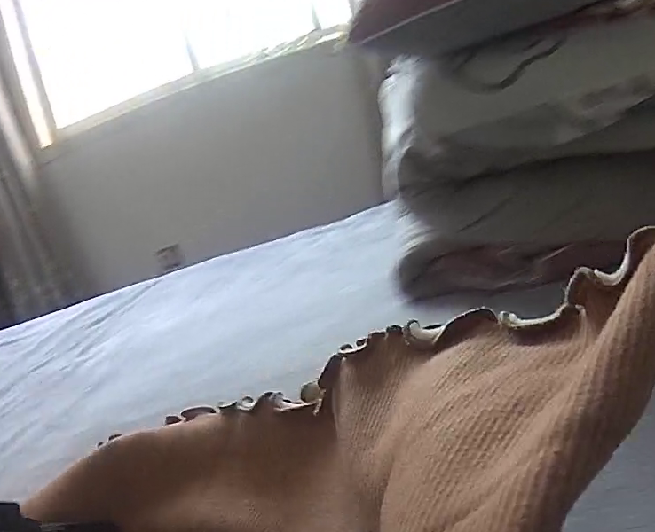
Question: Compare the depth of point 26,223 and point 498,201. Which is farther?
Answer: point 26,223

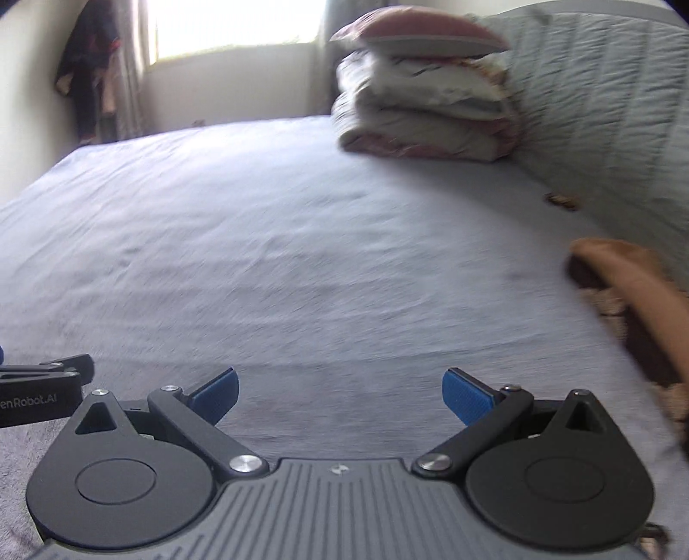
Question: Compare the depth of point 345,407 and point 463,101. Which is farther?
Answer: point 463,101

